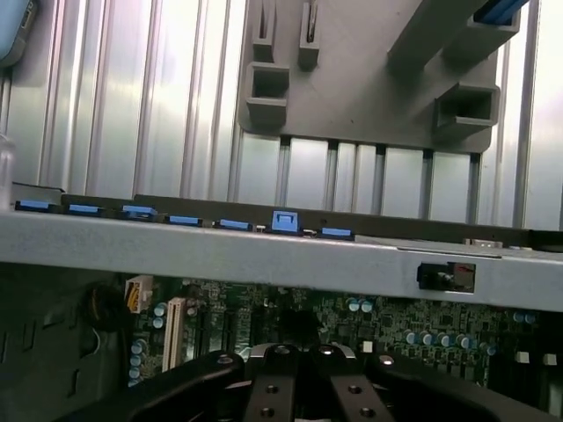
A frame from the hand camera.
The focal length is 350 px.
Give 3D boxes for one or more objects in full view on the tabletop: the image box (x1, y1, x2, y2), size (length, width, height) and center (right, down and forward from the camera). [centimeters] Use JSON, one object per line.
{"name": "gray plastic tool holder", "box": [433, 83, 500, 142], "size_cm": [3.3, 3.2, 4.5], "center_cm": [13.7, -7.2, 26.7]}

